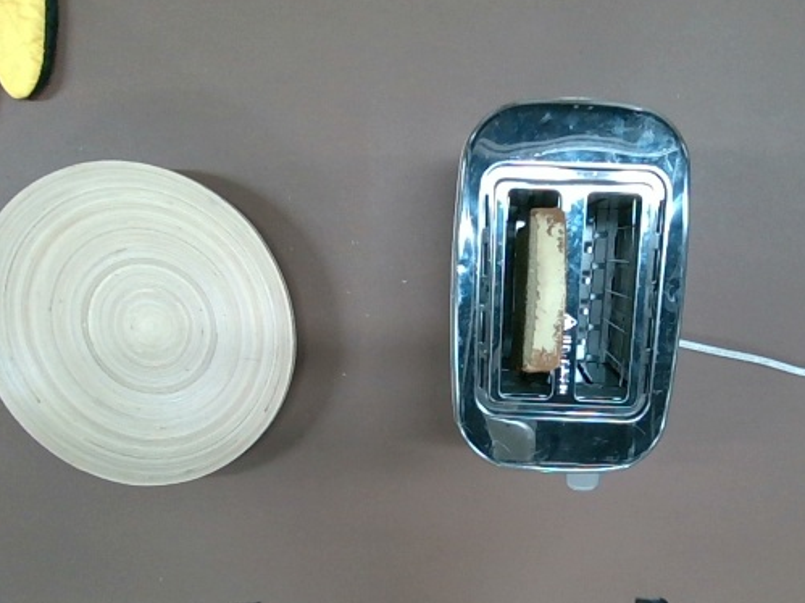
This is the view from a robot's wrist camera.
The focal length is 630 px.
The toaster seen at (573, 187) length?
A: 10 in B: 30 in C: 17 in
A
What's the straight distance from the toaster seen at (573, 187) over to the plate seen at (136, 326)?
A: 49 in B: 25 in C: 35 in D: 18 in
D
For a two-finger grasp, how wide is the toaster seen at (573, 187)?
A: 3 in B: 1 in C: 6 in
C
For this image, determine the depth of the plate seen at (136, 326).
A: 23 in B: 76 in C: 136 in D: 42 in
A
